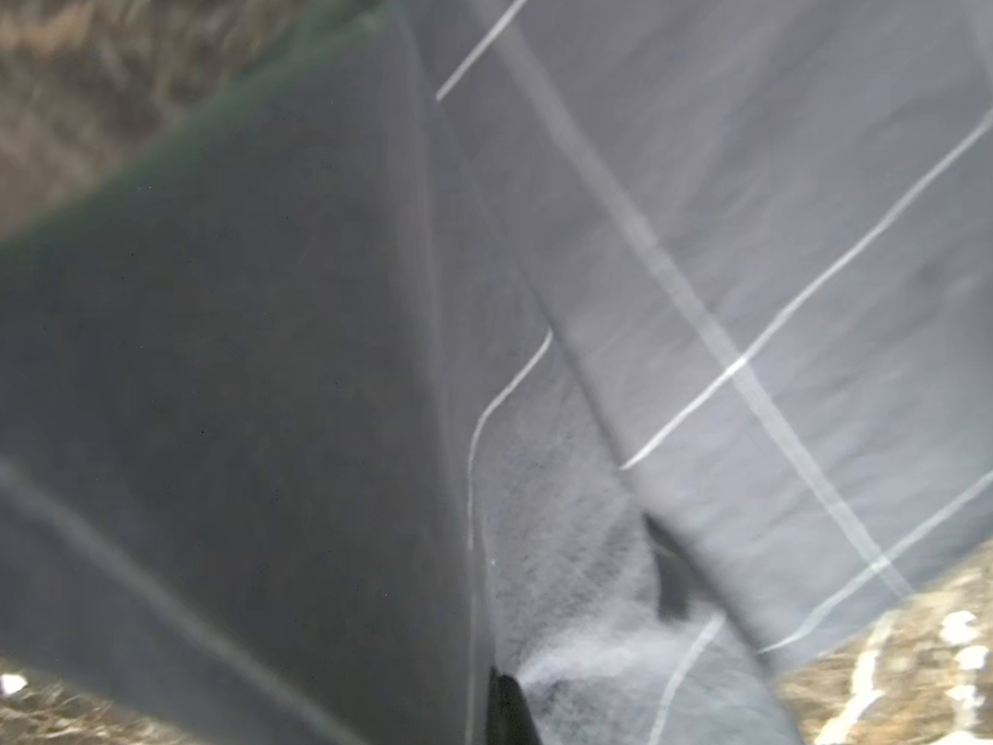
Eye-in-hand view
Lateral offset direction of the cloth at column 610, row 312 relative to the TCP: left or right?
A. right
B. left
A.
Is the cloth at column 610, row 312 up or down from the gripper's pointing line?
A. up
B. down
A.
